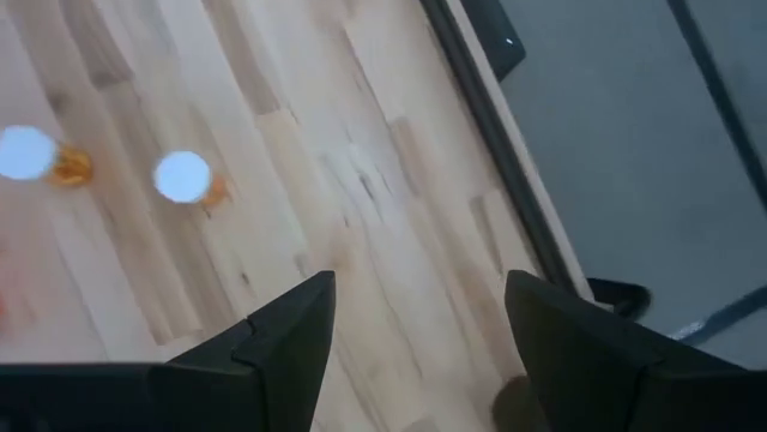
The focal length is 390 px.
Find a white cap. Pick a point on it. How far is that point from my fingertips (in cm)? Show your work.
Where the fingertips would meet: pixel (421, 284), depth: about 10.9 cm
White cap: pixel (28, 145), depth: about 31.6 cm
Forward = object depth - fingertip depth = 31.6 - 10.9 = 20.7 cm
Right of the fingertips: about -30.2 cm
Down from the fingertips: about -7.8 cm
Straight-line distance = sqrt(forward^2 + right^2 + down^2) = sqrt(20.7^2 + (-30.2)^2 + (-7.8)^2) = 37.4 cm
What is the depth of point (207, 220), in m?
0.395
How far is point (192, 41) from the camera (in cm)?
40.5
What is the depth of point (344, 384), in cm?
40.3
